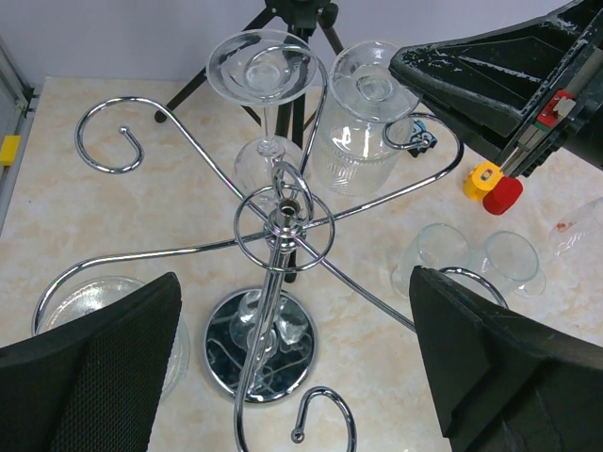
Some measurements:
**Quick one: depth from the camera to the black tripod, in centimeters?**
40.2

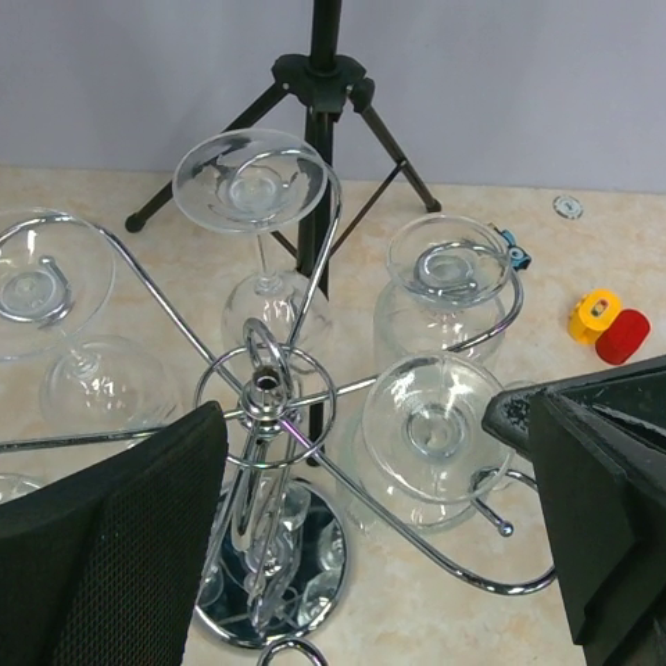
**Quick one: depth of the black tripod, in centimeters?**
43.0

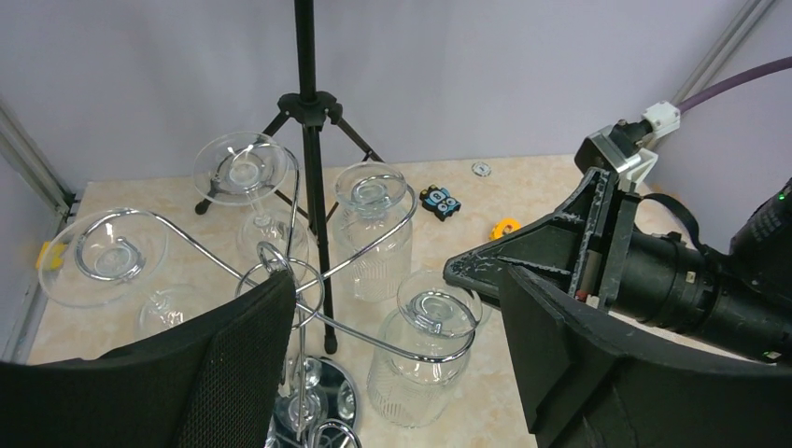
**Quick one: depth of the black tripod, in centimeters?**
46.8

